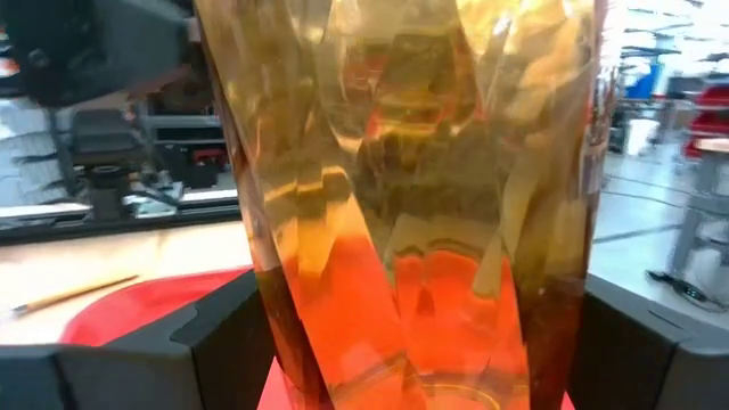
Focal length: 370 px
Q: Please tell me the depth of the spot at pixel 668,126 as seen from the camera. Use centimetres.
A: 397.2 cm
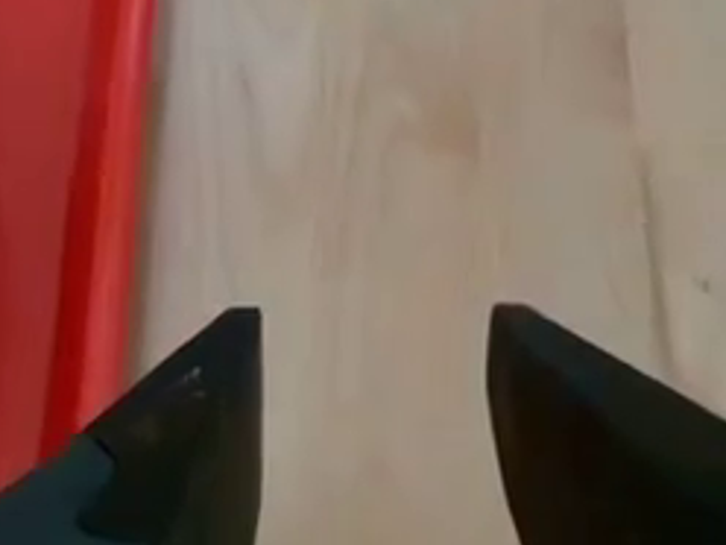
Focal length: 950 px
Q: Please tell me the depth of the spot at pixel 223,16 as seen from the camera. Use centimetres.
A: 28.1 cm
